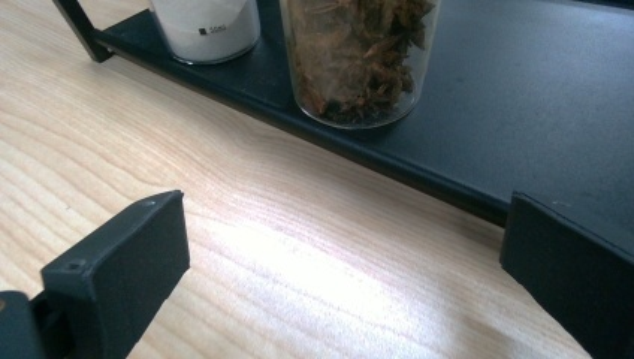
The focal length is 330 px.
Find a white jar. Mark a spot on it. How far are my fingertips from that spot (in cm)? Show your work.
Where the fingertips would meet: at (342, 198), depth ~ 11.2 cm
White jar: at (210, 27), depth ~ 17.3 cm
Forward = object depth - fingertip depth = 17.3 - 11.2 = 6.1 cm
Right of the fingertips ~ -6.6 cm
Down from the fingertips ~ -8.8 cm
Total distance = sqrt(forward**2 + right**2 + down**2) = sqrt(6.1**2 + (-6.6)**2 + (-8.8)**2) = 12.6 cm
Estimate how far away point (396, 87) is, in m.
0.139
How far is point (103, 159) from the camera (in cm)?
16.1
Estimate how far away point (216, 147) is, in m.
0.162
